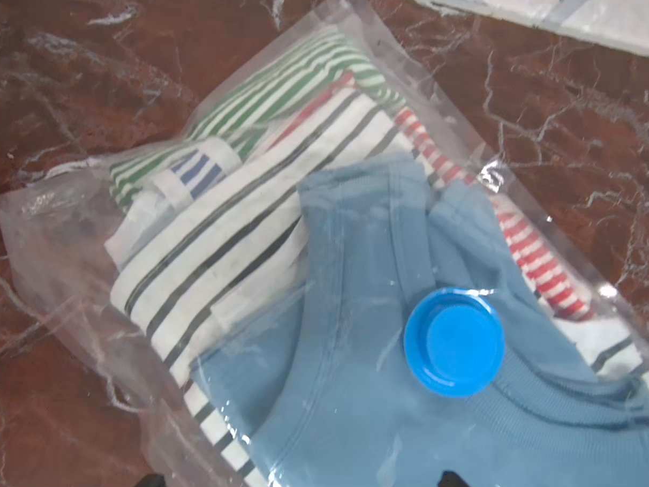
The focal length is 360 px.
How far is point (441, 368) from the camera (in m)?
0.179
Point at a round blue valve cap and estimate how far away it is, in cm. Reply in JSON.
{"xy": [453, 327], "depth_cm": 18.2}
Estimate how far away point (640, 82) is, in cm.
29.2
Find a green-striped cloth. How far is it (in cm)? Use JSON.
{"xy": [324, 55], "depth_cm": 24.9}
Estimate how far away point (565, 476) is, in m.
0.189
